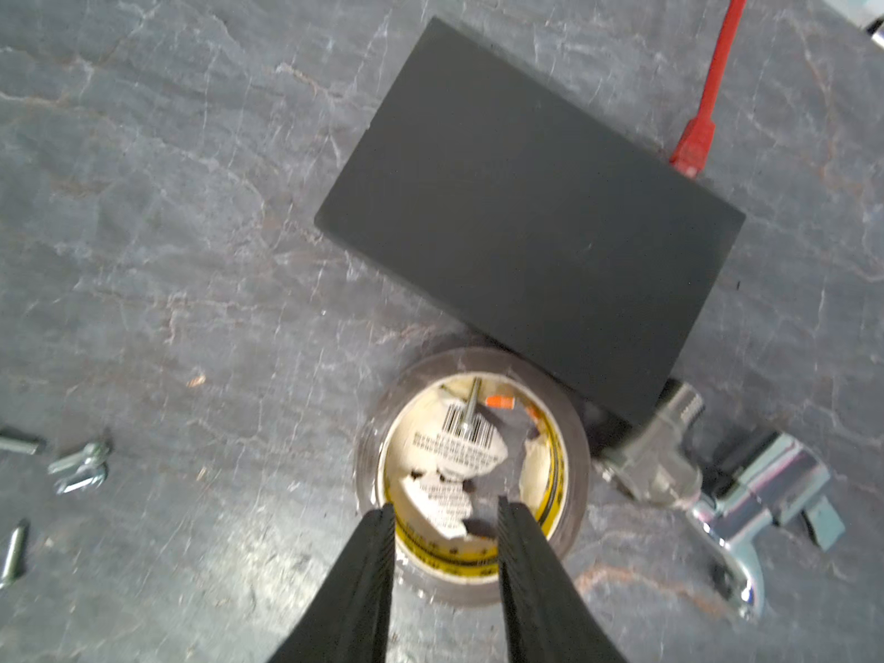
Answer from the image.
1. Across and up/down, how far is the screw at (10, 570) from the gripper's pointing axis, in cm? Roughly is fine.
Move 19 centimeters left and 7 centimeters down.
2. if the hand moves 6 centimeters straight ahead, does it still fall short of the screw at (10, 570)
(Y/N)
N.
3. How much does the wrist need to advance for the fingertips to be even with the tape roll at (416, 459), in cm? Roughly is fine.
I'd say 6 centimeters.
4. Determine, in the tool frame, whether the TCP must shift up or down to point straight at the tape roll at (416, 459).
The gripper should go down.
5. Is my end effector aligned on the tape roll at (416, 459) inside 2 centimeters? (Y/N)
N.
